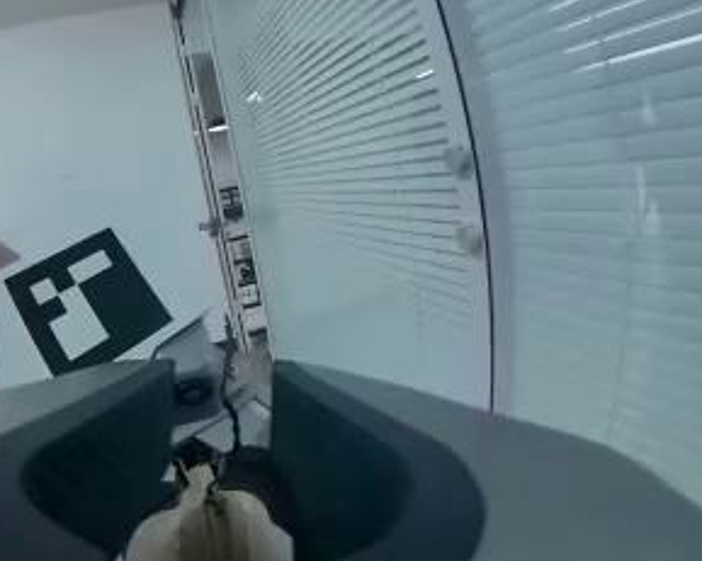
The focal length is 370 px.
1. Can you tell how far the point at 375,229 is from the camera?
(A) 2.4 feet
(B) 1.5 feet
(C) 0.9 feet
A
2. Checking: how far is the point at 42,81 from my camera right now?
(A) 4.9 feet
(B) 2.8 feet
A
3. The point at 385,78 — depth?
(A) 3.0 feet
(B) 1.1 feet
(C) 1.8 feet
C
